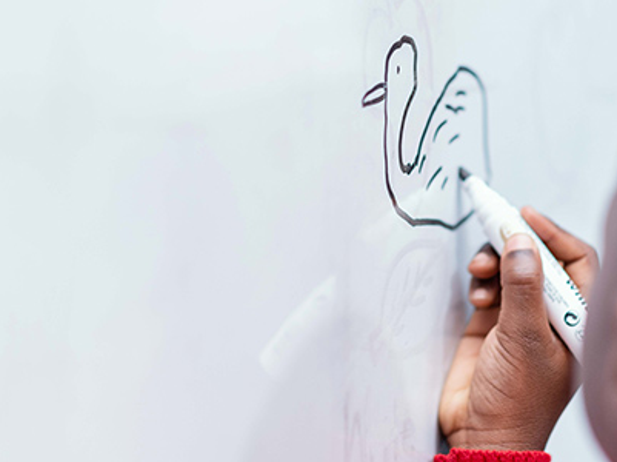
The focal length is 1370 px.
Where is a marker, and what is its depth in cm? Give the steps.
Location: (554, 273)
Endpoints: (463, 168), (580, 361)
Size in pixels = sqrt((580 - 463)^2 + (361 - 168)^2) = 226 px
Actual size ≈ 11.0 cm
Depth = focal length * actual size / size in pixels = 1370 * 11.0 / 226 = 66.7 cm
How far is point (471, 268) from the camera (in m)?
0.690
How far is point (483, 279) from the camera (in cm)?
70.3
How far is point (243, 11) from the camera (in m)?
0.506
